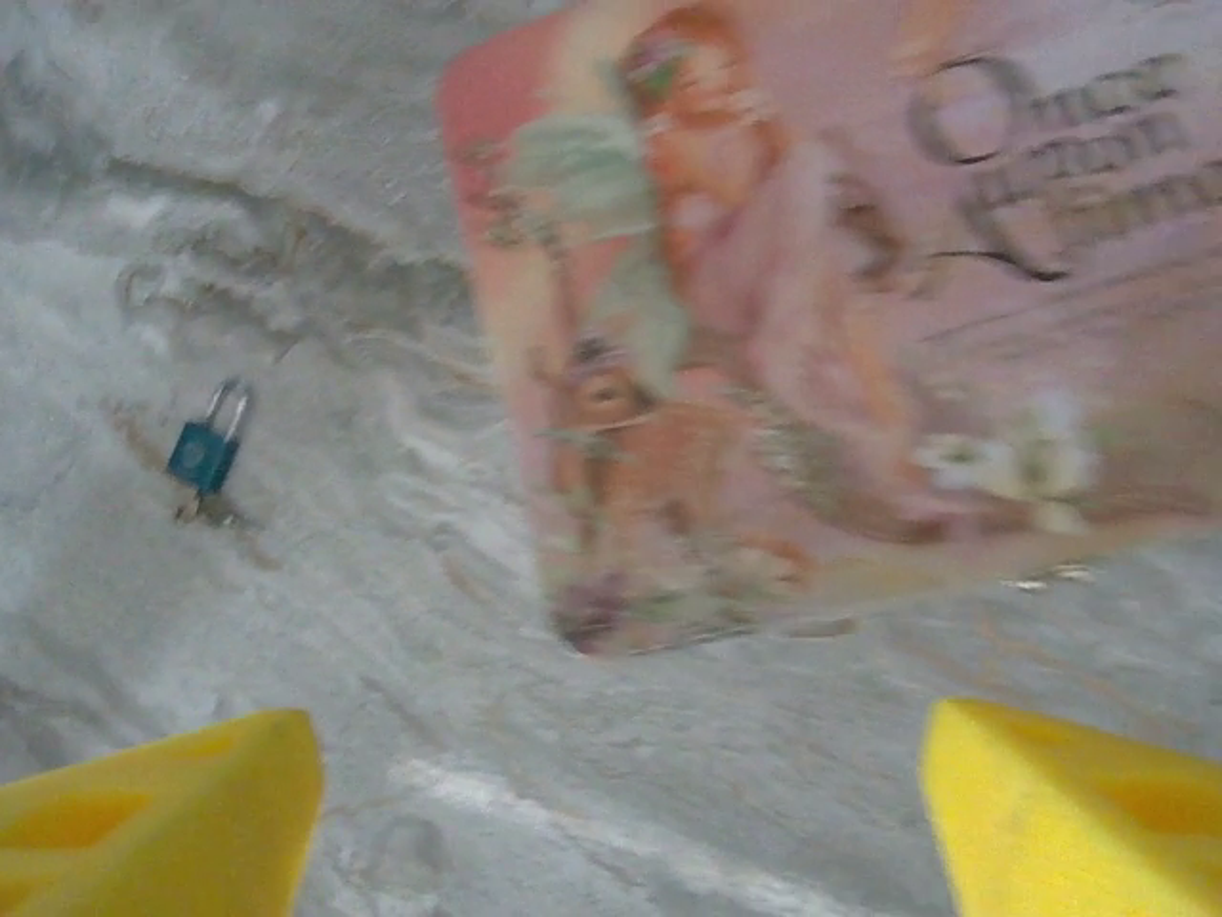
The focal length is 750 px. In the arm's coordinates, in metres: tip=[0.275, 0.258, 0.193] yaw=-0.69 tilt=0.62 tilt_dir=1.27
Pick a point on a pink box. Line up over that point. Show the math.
Pink box: pixel (764, 306)
Where the gripper would land: (719, 650)
Gap right in the image ≈ 0.014 m
Gap up in the image ≈ 0.085 m
Image right, in the arm's axes = (cos(yaw), sin(yaw)) = (cos(-0.69), sin(-0.69)) = (0.771, -0.637)
Image up, in the arm's axes = (-sin(yaw), cos(yaw)) = (0.637, 0.771)
Move = gap right × image right + gap up × image up = 0.014 × (0.771, -0.637) + 0.085 × (0.637, 0.771) = (0.065, 0.057) m
Target = tip + move = (0.275, 0.258) + (0.065, 0.057) = (0.340, 0.315) m
Distance to move = √(0.065² + 0.057²) = 0.086 m
Lined up before the move (within 0.02 m)? 0.086 ≥ 0.02, so no
